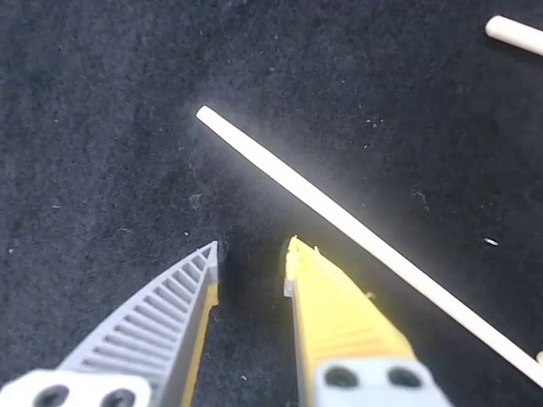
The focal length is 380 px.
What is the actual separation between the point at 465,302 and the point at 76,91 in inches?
5.66

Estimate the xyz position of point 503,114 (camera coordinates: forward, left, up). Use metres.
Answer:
(0.123, -0.077, 0.027)

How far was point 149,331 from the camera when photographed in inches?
3.26

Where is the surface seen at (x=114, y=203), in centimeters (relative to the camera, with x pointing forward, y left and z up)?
(12.4, 4.7, -0.2)

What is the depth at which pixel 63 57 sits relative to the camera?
119mm

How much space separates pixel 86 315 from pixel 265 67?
100 mm

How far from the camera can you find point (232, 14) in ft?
0.390

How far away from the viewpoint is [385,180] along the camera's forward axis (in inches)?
4.93

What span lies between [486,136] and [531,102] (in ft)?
0.058

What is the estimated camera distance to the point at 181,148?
123 mm

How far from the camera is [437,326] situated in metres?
0.132

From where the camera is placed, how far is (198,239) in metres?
0.126

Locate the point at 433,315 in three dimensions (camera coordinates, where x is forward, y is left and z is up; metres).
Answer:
(0.131, -0.058, -0.040)

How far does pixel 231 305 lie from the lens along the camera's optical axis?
12.8 centimetres

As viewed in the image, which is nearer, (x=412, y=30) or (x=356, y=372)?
(x=356, y=372)

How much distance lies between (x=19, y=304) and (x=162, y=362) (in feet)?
0.263

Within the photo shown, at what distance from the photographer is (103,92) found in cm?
12.0

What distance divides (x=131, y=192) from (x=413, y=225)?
0.302ft
